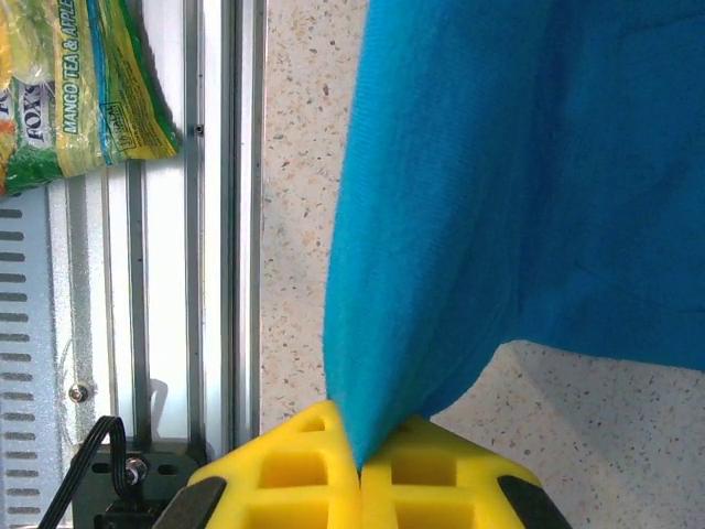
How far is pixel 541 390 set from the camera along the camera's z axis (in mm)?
240

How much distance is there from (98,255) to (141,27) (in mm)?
115

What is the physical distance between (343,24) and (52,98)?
0.135m

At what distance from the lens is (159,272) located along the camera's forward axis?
22.5 cm

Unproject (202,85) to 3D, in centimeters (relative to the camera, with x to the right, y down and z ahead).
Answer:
(-7.6, -9.1, 21.3)

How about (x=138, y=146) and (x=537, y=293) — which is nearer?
(x=138, y=146)

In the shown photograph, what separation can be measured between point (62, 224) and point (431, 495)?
23.4 centimetres

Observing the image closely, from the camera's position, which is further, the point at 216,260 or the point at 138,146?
the point at 216,260

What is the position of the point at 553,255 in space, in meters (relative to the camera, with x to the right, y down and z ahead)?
(0.103, -0.007, 0.221)

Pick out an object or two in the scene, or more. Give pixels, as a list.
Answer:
- cloth (496, 187)

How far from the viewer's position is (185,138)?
0.215 metres

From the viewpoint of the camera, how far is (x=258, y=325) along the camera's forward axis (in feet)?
0.758

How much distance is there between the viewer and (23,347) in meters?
0.227

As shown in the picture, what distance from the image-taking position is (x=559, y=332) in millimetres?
227

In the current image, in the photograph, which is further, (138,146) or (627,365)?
(627,365)

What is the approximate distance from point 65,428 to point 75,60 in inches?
7.40

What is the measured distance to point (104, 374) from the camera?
230 millimetres

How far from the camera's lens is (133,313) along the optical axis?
0.746 feet
